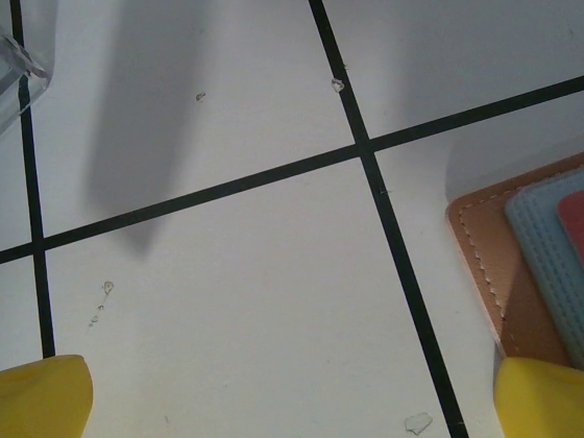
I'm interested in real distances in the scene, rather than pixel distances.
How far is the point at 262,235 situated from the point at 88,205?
54 mm

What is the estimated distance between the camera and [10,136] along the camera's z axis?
0.432 feet

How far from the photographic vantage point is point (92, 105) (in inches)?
5.12

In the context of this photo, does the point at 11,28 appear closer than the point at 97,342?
No

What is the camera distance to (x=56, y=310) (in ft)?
0.378

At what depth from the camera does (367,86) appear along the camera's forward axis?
4.66 inches

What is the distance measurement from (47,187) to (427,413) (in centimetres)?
12.4

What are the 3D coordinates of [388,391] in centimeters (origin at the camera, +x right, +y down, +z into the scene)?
(2.3, 4.1, 9.8)

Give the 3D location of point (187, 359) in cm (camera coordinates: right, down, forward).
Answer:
(-2.7, 3.7, 10.7)

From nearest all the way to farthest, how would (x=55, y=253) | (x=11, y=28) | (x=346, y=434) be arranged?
(x=346, y=434), (x=55, y=253), (x=11, y=28)

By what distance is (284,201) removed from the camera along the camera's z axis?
0.372 ft

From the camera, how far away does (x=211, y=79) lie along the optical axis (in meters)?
0.126

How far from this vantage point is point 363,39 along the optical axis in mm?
122

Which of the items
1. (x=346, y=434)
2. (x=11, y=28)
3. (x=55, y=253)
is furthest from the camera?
(x=11, y=28)

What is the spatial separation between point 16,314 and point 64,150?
51mm

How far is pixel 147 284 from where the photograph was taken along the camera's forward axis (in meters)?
0.113

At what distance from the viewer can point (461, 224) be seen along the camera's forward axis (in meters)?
0.104

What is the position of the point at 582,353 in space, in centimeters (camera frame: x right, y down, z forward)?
(6.3, 2.9, 8.8)

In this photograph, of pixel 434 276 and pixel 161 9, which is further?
pixel 161 9

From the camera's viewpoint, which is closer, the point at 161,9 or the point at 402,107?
the point at 402,107

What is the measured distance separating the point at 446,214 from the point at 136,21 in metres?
0.115

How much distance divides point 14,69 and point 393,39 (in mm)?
120
